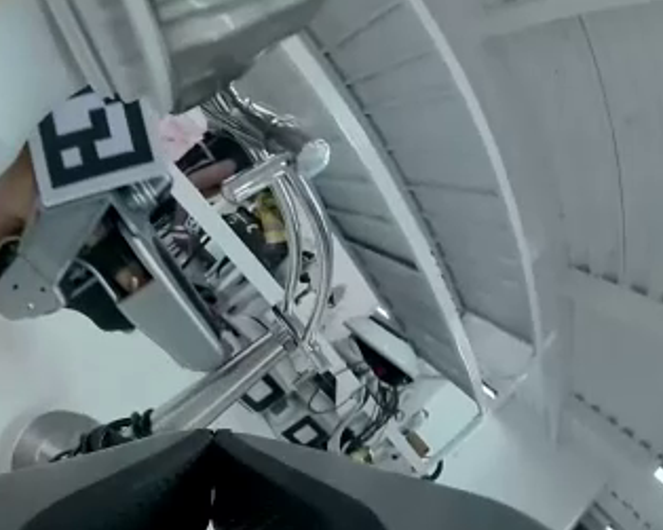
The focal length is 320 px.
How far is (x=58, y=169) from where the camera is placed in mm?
104

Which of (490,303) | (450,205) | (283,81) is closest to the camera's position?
(283,81)

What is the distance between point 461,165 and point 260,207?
761 millimetres

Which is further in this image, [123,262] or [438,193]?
[438,193]

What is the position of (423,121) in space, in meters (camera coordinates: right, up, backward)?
(0.360, 0.522, -1.178)

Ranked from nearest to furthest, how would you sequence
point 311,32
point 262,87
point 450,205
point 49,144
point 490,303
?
point 49,144 → point 262,87 → point 311,32 → point 450,205 → point 490,303

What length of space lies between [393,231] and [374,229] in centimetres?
14.7

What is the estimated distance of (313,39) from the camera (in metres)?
1.197

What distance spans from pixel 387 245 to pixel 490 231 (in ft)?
1.559

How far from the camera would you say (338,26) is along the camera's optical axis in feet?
3.460

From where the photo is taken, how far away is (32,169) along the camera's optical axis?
10.8cm

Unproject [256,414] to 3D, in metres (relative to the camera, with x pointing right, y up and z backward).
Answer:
(-0.266, -0.593, -1.156)

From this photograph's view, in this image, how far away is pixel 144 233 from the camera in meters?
0.155

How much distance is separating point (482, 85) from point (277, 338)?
205.5 cm

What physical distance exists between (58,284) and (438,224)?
1.678 meters

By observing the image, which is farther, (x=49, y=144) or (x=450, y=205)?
(x=450, y=205)

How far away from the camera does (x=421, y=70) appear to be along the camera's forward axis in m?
0.989

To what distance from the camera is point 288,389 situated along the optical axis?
46.13 inches

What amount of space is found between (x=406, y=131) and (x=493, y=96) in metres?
0.853

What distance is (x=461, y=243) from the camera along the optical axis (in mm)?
1606

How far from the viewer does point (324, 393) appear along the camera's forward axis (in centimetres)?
130.8

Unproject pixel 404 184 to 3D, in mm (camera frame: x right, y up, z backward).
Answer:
(367, 390, -1615)

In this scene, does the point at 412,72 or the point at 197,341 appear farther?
the point at 412,72
